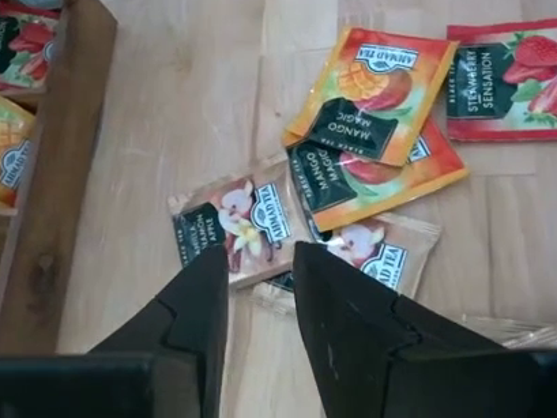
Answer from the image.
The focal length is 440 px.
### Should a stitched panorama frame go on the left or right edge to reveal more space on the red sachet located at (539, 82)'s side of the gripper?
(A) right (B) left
A

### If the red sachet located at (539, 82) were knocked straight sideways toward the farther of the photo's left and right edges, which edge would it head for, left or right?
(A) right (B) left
B

